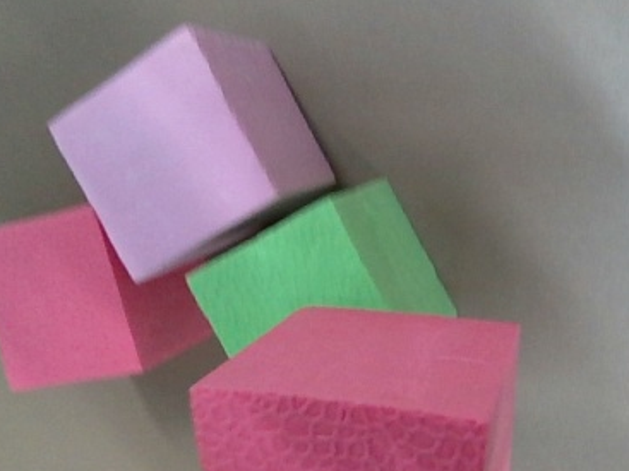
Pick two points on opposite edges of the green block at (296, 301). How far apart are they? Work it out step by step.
Actual size ~ 8.0 cm
Edge pixels: (220, 340), (419, 240)
Size in the image = sqrt((419 - 220)**2 + (340 - 240)**2) = 223 px
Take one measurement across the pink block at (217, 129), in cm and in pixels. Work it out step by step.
Actual size ~ 8.3 cm
Edge pixels: (89, 201), (291, 88)
Size in the image = sqrt((291 - 89)**2 + (201 - 88)**2) = 231 px
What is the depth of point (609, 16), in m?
0.23
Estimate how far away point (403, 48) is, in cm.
24.3
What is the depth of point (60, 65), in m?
0.28
